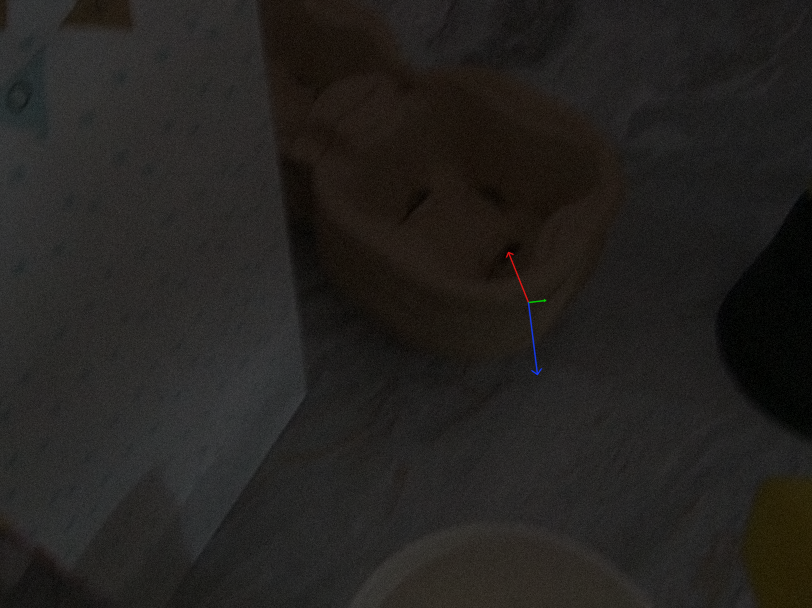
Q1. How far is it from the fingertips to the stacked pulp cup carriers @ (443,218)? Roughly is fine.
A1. It measures 0.25 metres.

